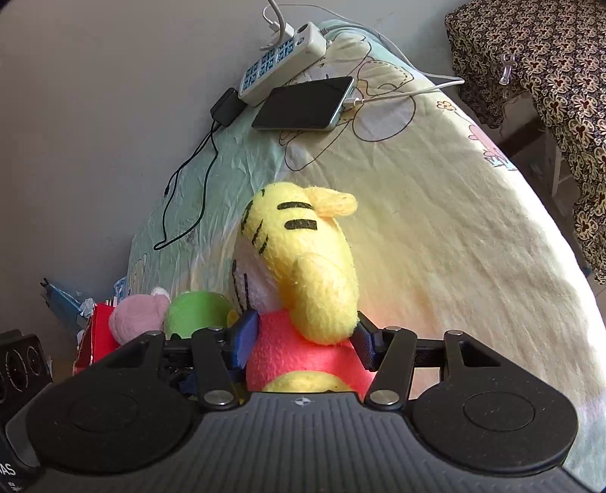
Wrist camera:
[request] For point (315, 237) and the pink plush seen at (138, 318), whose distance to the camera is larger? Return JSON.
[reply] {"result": "pink plush seen at (138, 318)"}
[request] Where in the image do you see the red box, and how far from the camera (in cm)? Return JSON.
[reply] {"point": [97, 334], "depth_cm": 25.2}
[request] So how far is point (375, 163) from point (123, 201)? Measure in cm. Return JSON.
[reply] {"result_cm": 65.4}
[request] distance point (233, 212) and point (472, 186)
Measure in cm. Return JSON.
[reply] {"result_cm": 27.9}
